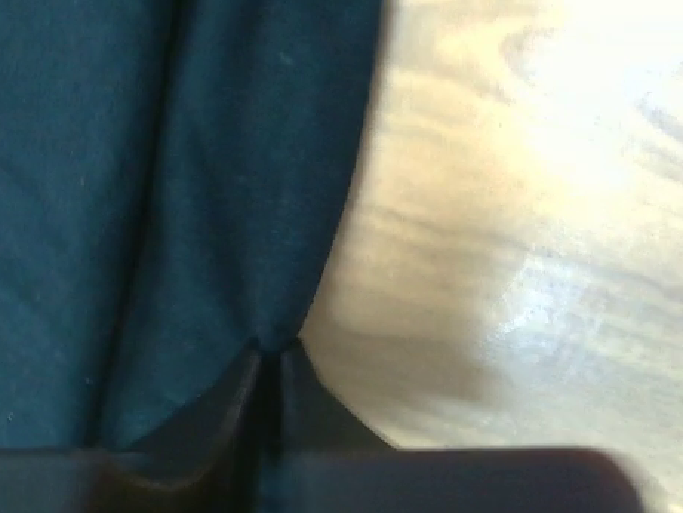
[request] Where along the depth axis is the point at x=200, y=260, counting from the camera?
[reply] The camera is 14.1 centimeters from the point at x=200, y=260.
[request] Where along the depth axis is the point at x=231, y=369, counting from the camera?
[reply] The camera is 11.8 centimeters from the point at x=231, y=369.
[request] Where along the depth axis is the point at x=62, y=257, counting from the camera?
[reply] The camera is 14.8 centimeters from the point at x=62, y=257.
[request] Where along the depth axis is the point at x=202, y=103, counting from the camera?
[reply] The camera is 12.9 centimeters from the point at x=202, y=103.
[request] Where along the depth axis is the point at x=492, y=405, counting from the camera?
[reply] The camera is 14.6 centimeters from the point at x=492, y=405.
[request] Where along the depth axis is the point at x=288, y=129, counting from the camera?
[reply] The camera is 12.7 centimeters from the point at x=288, y=129.
